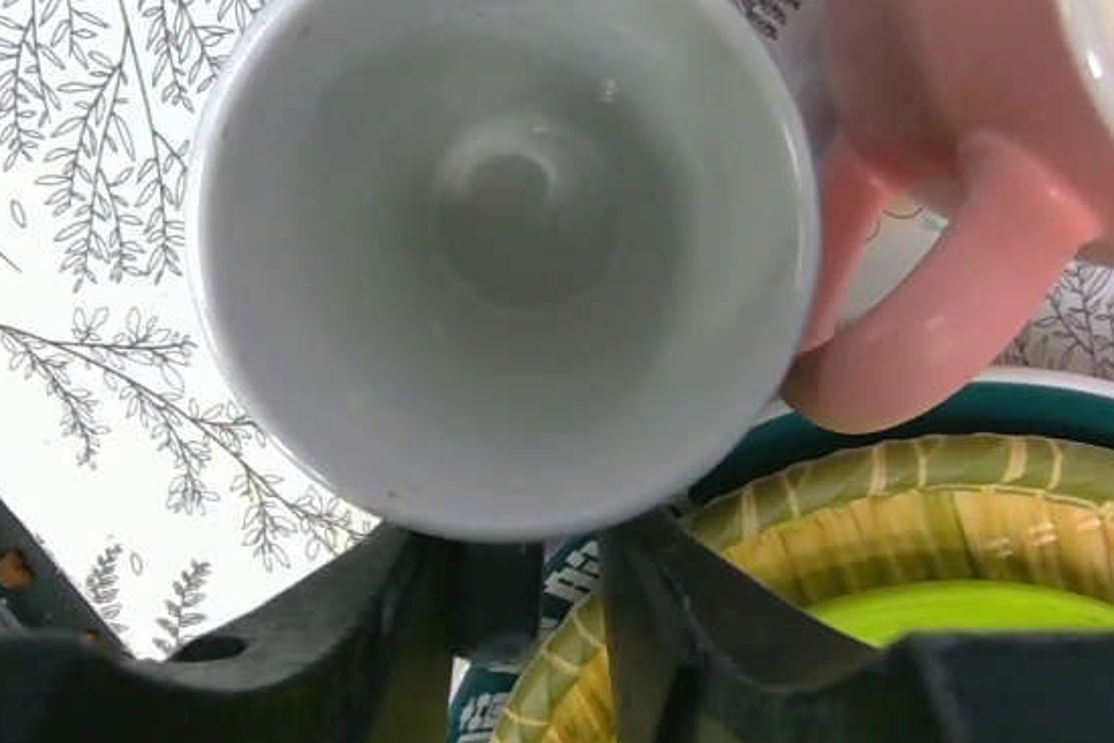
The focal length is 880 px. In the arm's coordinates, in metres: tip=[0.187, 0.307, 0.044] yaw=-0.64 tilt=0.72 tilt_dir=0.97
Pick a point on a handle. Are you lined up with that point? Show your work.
Handle: at (910, 352)
Spot straight below the gripper: (529, 485)
Offset right in the image ≈ 0.044 m
Offset up in the image ≈ 0.029 m
Image right, in the arm's axes = (cos(yaw), sin(yaw)) = (cos(-0.64), sin(-0.64)) = (0.802, -0.597)
Image up, in the arm's axes = (-sin(yaw), cos(yaw)) = (0.597, 0.802)
Move = offset right × image right + offset up × image up = 0.044 × (0.802, -0.597) + 0.029 × (0.597, 0.802) = (0.053, -0.003) m
Target = tip + move = (0.187, 0.307) + (0.053, -0.003) = (0.240, 0.304) m
Distance to move = √(0.053² + (-0.003)²) = 0.053 m
Lined up (within 0.02 m)? 0.053 ≥ 0.02, so no
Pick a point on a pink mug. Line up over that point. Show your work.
Pink mug: at (1066, 57)
Spot straight below the gripper: (529, 485)
Offset right in the image ≈ 0.051 m
Offset up in the image ≈ 0.057 m
Image right, in the arm's axes = (cos(yaw), sin(yaw)) = (cos(-0.64), sin(-0.64)) = (0.802, -0.597)
Image up, in the arm's axes = (-sin(yaw), cos(yaw)) = (0.597, 0.802)
Move = offset right × image right + offset up × image up = 0.051 × (0.802, -0.597) + 0.057 × (0.597, 0.802) = (0.075, 0.015) m
Target = tip + move = (0.187, 0.307) + (0.075, 0.015) = (0.262, 0.322) m
Distance to move = √(0.075² + 0.015²) = 0.076 m
Lined up before moving (within 0.02 m)? 0.076 ≥ 0.02, so no
